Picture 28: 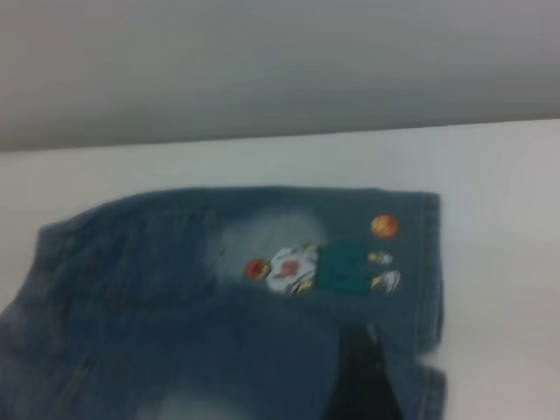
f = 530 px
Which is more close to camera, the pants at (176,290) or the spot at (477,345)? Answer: the spot at (477,345)
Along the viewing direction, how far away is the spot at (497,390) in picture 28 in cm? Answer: 43.9 cm
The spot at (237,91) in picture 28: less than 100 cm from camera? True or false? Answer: true
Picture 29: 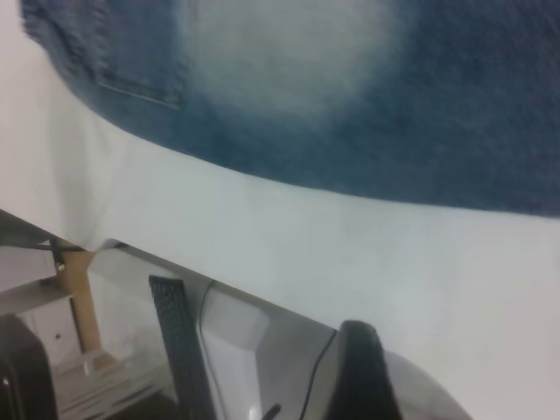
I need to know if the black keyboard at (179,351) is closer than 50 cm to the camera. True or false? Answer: false
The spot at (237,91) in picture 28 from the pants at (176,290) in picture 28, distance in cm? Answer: 33.0 cm
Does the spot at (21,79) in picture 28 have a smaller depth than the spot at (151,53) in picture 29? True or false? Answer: false
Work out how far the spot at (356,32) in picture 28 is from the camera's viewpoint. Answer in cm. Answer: 66.9 cm
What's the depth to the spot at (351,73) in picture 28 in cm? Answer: 71.6 cm
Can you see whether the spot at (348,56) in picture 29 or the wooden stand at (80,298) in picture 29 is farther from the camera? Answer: the wooden stand at (80,298) in picture 29
